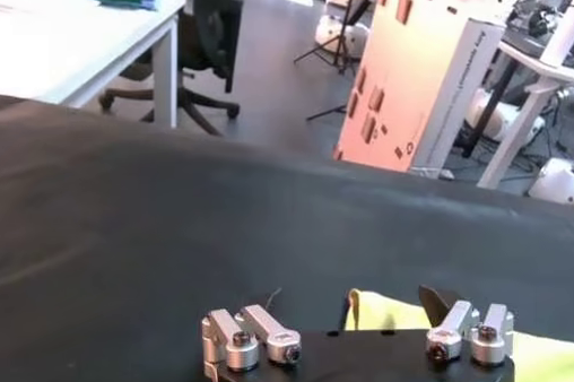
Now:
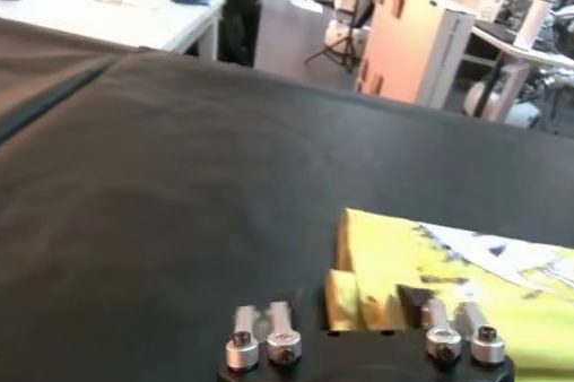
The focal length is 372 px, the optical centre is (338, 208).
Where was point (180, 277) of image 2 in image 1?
out of view
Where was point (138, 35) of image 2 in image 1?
[8, 69]
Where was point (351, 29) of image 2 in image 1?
[344, 27]
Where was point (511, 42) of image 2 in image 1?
[537, 56]
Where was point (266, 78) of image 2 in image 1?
[219, 153]
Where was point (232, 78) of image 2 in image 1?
[156, 160]
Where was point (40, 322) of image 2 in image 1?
out of view
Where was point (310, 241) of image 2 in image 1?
out of view
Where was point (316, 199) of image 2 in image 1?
out of view
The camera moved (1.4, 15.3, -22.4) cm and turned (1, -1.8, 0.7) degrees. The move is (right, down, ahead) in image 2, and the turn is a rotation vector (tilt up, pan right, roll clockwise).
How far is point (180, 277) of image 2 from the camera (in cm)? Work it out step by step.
In image 1: out of view, so can't triangulate
Depth by eye: about 24.7 cm
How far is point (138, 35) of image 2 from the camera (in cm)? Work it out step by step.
In image 1: (8, 69)
Lens distortion: small
Corrected for the turn = (8, 69) rotated by (-1, 1.8, -0.7) degrees = (29, 84)
Disparity in x = 29 - 138 = -109 px
Pixels from centre = 29 - 338 = -309 px
Depth = (focal length * move right - pixels from centre * move ahead) / disparity = (372 * 1.4 - (-309) * (-22.4)) / (-109) = (520.8 - 6921.6) / (-109) = -6400.8 / (-109) = 58.7 cm
